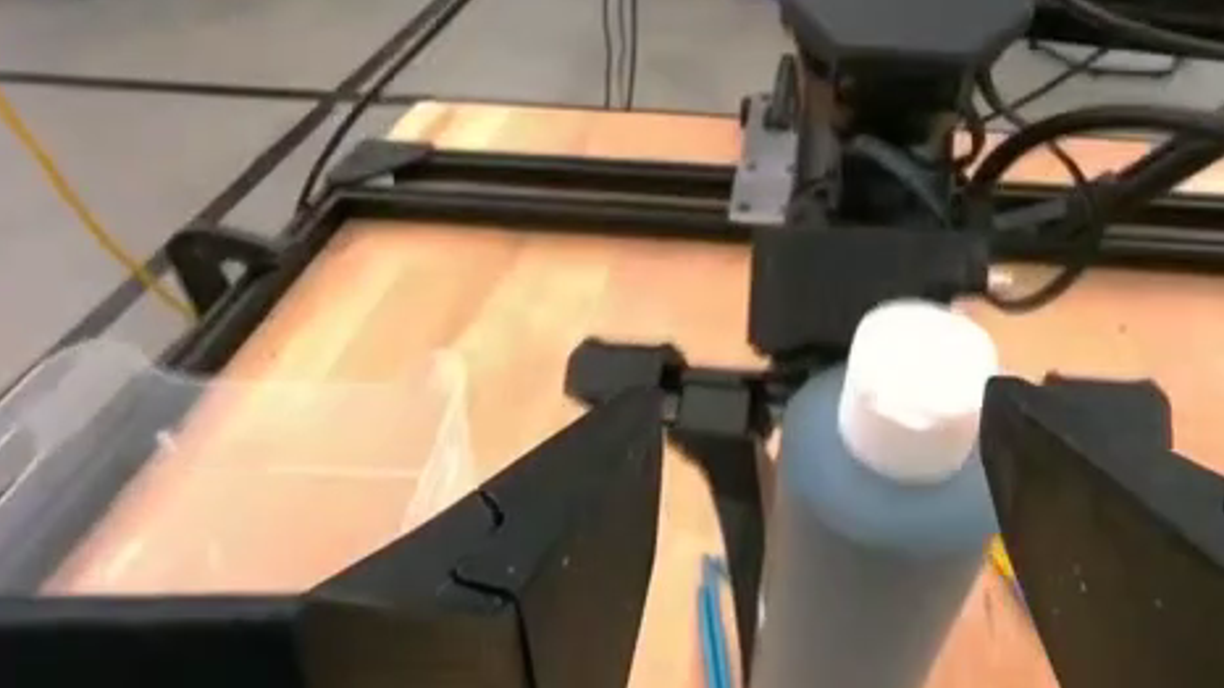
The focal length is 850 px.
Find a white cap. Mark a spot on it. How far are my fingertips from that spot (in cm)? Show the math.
Where the fingertips would meet: pixel (815, 406), depth ≈ 11.0 cm
White cap: pixel (920, 358), depth ≈ 15.7 cm
Ahead = object depth − fingertip depth = 15.7 − 11.0 = 4.7 cm
Right of the fingertips ≈ 2.4 cm
Down from the fingertips ≈ -0.1 cm
Distance = √(ahead² + right² + down²) = √(4.7² + 2.4² + (-0.1)²) = 5.3 cm
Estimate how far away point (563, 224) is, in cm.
60.1
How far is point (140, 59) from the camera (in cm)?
288.7
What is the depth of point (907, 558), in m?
0.159
